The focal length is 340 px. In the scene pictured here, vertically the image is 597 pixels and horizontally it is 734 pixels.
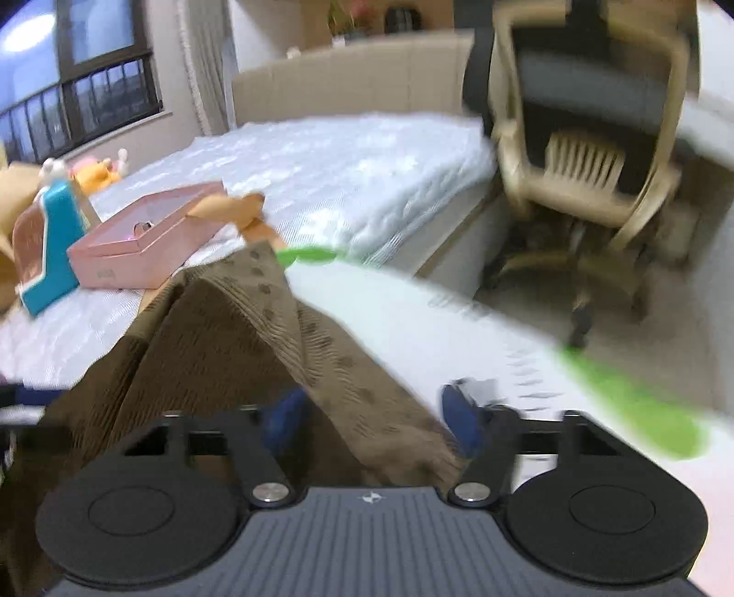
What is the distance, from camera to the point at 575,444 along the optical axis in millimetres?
68

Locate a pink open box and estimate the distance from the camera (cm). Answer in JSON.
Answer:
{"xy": [138, 248], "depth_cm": 28.7}

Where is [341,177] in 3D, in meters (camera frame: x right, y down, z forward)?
(-0.047, -0.215, 0.517)

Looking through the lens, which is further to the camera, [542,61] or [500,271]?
[500,271]

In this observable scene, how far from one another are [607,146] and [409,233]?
0.595 m

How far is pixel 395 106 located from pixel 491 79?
0.546 meters

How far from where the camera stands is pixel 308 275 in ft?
0.887

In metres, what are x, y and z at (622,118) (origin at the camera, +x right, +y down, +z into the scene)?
(0.580, -0.448, 0.535)

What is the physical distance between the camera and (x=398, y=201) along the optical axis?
434mm

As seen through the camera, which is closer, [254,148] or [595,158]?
[595,158]

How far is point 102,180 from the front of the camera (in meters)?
1.225

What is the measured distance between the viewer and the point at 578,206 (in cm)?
67.1

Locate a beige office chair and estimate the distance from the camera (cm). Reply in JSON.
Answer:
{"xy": [587, 152], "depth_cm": 63.2}

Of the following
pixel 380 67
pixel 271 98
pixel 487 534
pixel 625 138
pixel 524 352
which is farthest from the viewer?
pixel 271 98

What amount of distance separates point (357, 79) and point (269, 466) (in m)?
1.443

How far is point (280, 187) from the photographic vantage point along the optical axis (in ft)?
1.689

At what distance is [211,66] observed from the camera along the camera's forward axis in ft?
5.960

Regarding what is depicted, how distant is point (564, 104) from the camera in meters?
0.610

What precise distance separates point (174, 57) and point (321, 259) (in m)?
2.622

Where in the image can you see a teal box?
(55,248)
